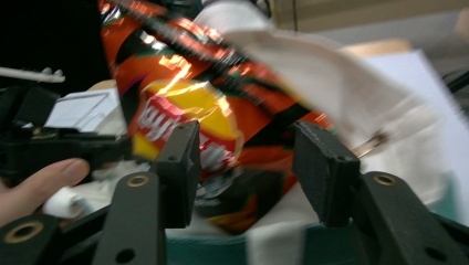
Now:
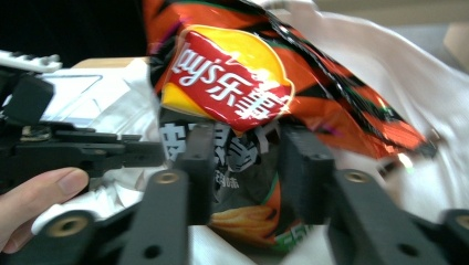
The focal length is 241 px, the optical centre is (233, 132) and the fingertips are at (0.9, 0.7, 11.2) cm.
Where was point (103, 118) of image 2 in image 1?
[106, 123]
